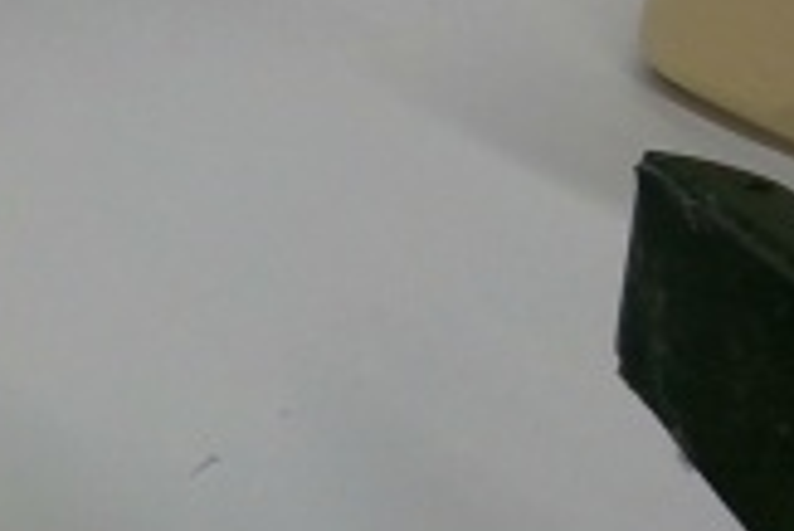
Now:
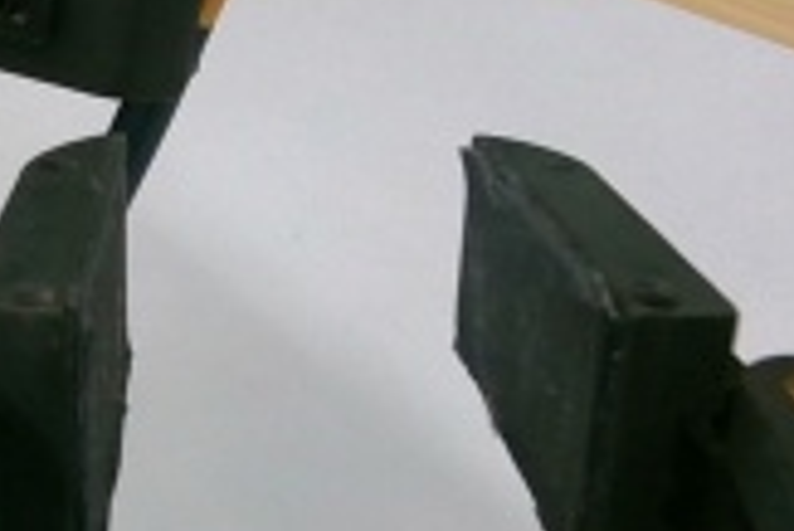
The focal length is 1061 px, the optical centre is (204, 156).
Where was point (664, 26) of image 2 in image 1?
out of view
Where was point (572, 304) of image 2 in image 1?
on the gripper
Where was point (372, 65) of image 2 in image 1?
out of view
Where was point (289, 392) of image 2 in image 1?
out of view
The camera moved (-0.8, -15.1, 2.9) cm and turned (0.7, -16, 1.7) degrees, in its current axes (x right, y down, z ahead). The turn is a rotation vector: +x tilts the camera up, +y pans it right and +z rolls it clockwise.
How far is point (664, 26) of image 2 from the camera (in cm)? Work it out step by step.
In image 1: out of view, so can't triangulate
Depth by eye: about 48.4 cm
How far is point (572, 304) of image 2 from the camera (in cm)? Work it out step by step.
In image 1: it moves with the camera, so can't triangulate
Depth by eye: about 8.0 cm
